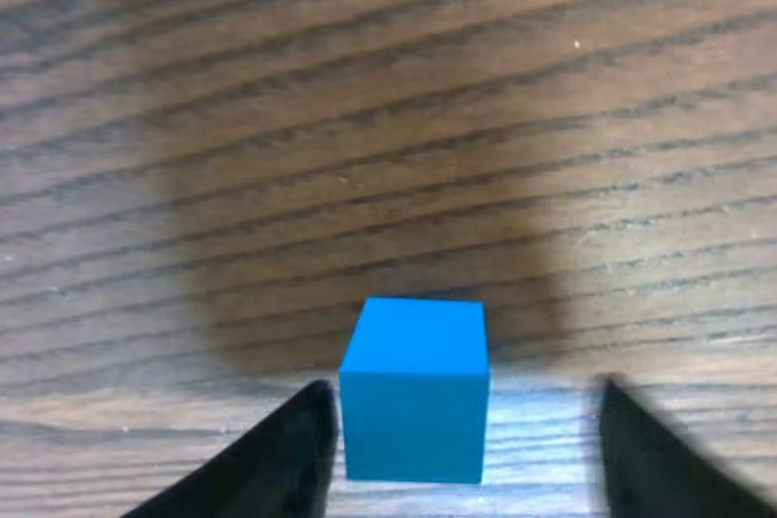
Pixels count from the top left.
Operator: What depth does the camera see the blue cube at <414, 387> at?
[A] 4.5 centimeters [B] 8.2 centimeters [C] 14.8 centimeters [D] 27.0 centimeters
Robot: [B]
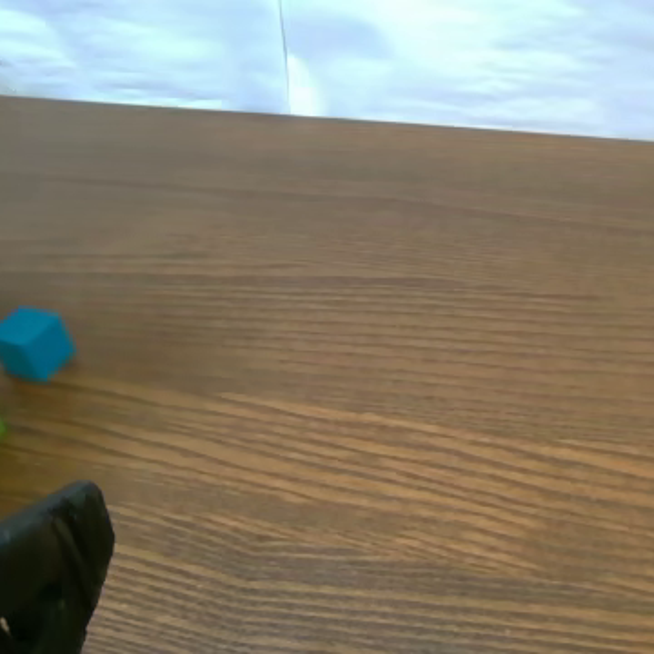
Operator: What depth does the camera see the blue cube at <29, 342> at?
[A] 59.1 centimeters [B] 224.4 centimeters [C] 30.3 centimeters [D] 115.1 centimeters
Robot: [C]
